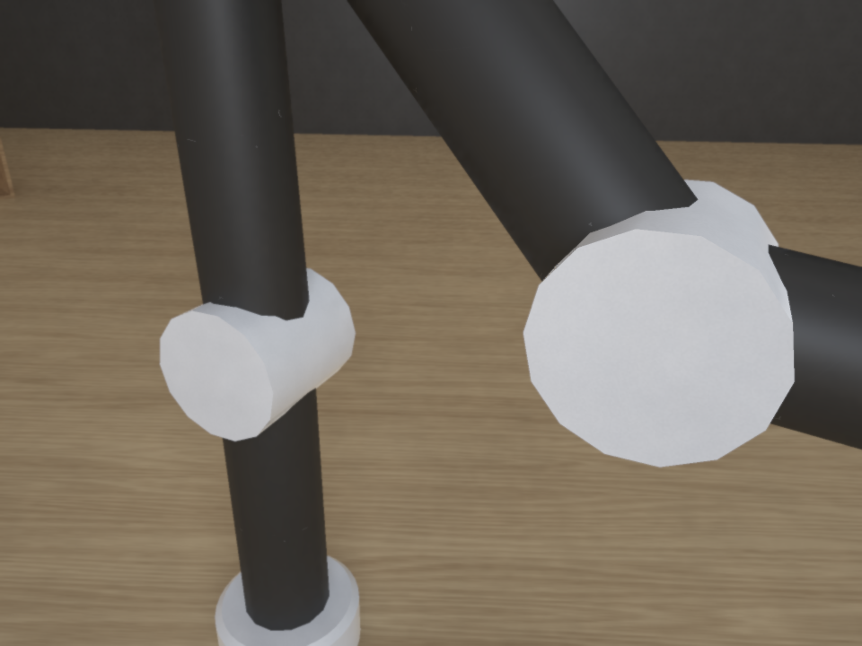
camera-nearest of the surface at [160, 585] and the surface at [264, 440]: surface at [264, 440]
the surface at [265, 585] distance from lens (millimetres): 336
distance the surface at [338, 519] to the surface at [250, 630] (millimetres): 138
